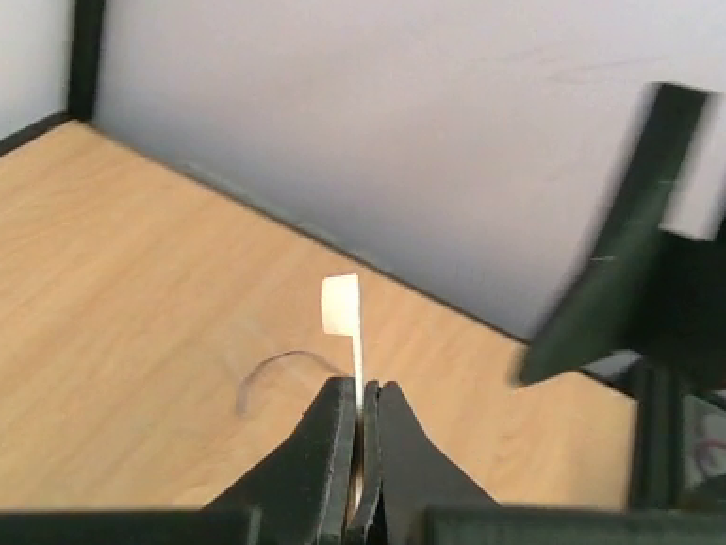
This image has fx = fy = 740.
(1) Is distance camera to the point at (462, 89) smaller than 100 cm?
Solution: Yes
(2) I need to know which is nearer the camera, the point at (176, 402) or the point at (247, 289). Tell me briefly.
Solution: Should be the point at (176, 402).
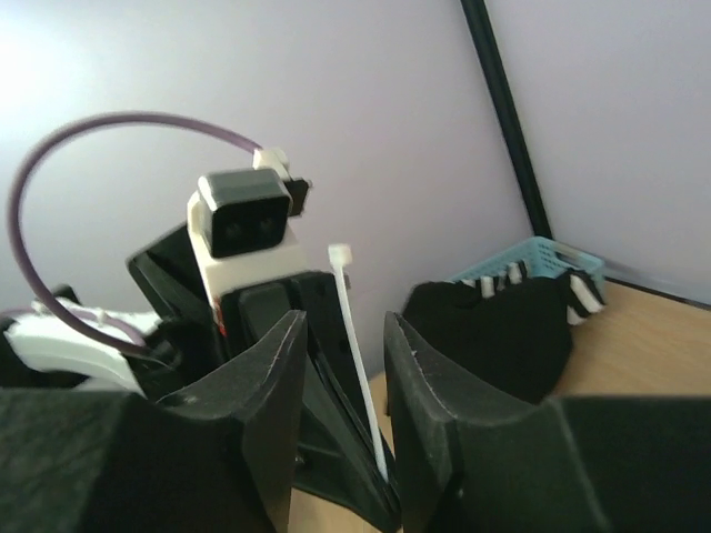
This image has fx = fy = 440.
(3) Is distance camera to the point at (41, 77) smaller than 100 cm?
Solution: Yes
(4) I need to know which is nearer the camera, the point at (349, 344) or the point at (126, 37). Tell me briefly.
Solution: Should be the point at (349, 344).
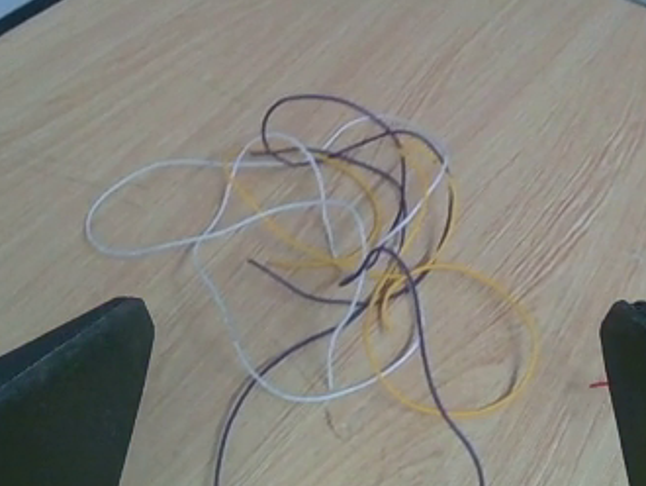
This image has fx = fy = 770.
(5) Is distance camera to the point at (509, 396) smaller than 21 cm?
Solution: No
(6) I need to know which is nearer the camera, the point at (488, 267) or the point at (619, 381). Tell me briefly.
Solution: Should be the point at (619, 381).
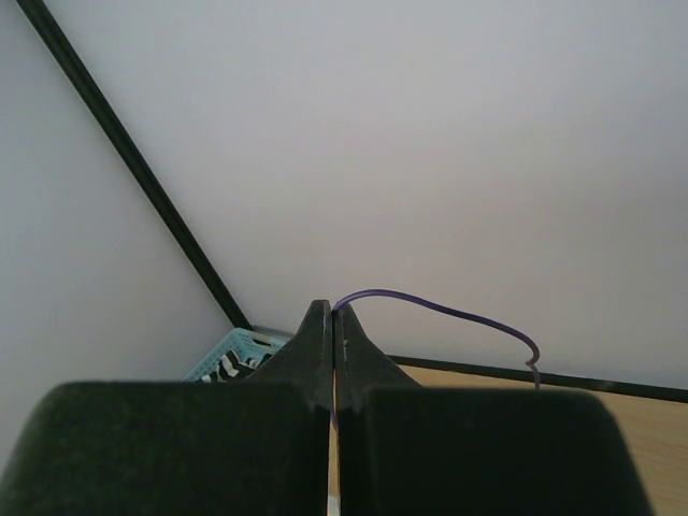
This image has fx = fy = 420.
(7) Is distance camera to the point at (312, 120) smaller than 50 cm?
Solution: No
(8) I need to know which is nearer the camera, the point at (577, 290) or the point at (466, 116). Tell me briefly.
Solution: Should be the point at (466, 116).
